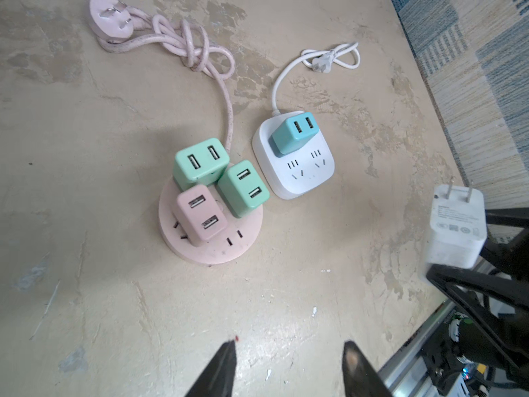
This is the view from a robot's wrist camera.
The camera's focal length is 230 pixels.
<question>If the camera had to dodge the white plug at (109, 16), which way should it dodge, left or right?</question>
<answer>right</answer>
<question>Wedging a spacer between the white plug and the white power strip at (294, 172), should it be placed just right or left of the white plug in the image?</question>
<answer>right</answer>
